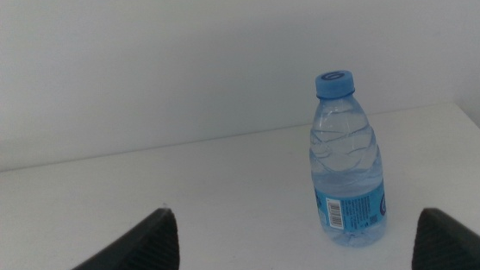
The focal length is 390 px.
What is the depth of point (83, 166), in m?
0.63
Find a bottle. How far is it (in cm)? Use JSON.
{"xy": [345, 156], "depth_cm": 33.1}
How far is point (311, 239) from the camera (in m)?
0.39
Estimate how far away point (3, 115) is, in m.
0.68
